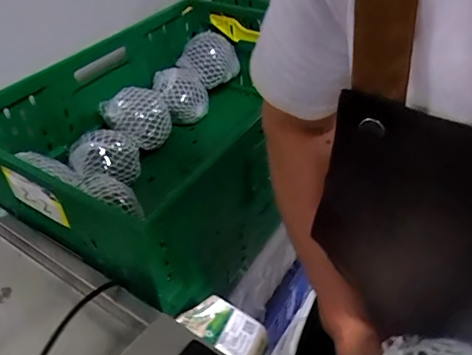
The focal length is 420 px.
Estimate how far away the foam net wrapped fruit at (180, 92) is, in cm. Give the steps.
Opposite edges: (167, 68), (198, 121)
Physical span: about 13.4 cm
Apparent span = sqrt((198 - 167)^2 + (121 - 68)^2) = 61 px
Depth = focal length * physical span / apparent span = 420 * 13.4 / 61 = 92.3 cm
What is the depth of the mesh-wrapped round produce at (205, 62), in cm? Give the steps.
Opposite edges: (188, 41), (234, 77)
Physical span: about 13.0 cm
Apparent span = sqrt((234 - 188)^2 + (77 - 41)^2) = 58 px
Depth = focal length * physical span / apparent span = 420 * 13.0 / 58 = 94.1 cm
